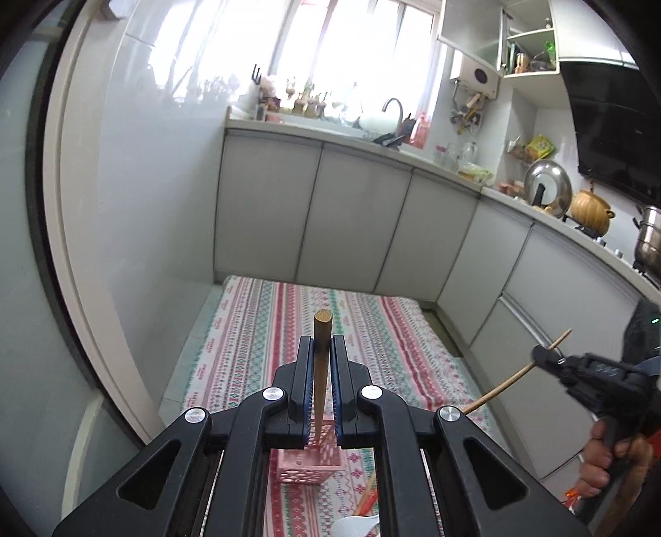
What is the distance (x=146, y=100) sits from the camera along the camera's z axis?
0.31 meters

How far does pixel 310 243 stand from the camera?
3.708 feet

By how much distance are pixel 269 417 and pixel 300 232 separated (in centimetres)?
106.2

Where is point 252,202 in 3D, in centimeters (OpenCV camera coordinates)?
(-29.8, -32.6, 101.3)

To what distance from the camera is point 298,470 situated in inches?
8.97

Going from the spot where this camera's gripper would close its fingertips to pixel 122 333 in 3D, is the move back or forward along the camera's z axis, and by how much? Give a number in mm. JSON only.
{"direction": "forward", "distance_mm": 117}

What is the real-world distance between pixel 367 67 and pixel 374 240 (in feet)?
4.14

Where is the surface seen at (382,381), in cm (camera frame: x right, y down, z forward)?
(12.7, 22.0, 50.2)

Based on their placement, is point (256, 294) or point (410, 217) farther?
point (410, 217)

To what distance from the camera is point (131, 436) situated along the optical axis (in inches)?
9.73

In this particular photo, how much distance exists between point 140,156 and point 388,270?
3.717ft

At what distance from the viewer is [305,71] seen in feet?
4.11

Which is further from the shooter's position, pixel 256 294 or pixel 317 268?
pixel 317 268

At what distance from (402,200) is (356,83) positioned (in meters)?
0.98

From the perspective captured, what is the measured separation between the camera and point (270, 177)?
38.03 inches

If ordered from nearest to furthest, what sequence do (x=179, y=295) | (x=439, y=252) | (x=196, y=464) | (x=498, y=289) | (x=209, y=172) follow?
(x=196, y=464), (x=179, y=295), (x=209, y=172), (x=498, y=289), (x=439, y=252)

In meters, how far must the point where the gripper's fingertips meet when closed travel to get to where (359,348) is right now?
0.47

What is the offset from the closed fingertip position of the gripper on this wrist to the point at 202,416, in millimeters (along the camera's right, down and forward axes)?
(-38, 9, -65)

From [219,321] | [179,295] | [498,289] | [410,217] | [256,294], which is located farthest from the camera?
[410,217]

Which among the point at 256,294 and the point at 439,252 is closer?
the point at 256,294

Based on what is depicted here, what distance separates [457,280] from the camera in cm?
121.1

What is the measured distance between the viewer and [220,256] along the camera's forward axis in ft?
3.69

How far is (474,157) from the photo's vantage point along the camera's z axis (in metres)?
1.33

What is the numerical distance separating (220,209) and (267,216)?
21.6 centimetres

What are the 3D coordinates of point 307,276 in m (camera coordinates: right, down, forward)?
(-0.075, -0.010, 1.218)

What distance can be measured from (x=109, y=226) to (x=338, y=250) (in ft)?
3.11

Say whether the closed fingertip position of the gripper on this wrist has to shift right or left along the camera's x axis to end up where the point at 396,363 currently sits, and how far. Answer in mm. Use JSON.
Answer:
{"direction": "right", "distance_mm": 172}
